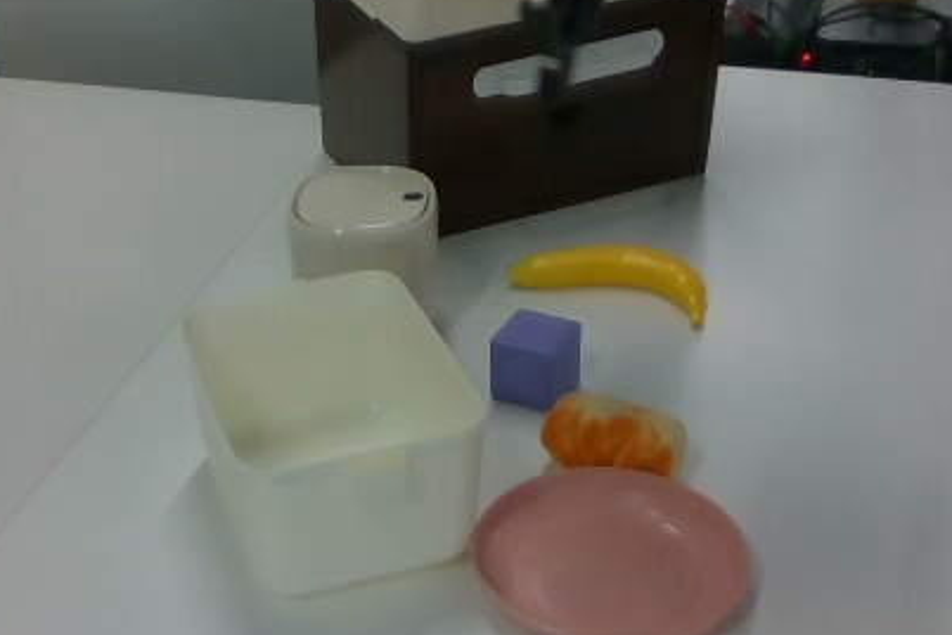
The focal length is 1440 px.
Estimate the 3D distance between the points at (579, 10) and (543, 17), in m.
0.044
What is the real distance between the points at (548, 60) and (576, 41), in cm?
2.7
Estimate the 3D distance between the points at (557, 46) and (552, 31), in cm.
2.2
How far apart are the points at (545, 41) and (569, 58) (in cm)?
3.5
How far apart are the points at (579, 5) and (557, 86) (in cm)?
7.4
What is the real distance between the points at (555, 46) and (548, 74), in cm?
4.5
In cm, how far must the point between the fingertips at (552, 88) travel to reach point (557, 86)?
1.5
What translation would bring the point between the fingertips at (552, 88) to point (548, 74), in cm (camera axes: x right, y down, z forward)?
-0.8, -0.6, -2.4
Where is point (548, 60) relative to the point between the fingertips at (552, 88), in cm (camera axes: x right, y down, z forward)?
-0.9, -1.6, -2.8
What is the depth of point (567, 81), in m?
1.170
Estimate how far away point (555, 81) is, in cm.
115.3
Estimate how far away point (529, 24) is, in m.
1.098
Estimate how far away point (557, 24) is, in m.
1.093
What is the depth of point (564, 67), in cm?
114.8
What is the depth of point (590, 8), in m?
1.127
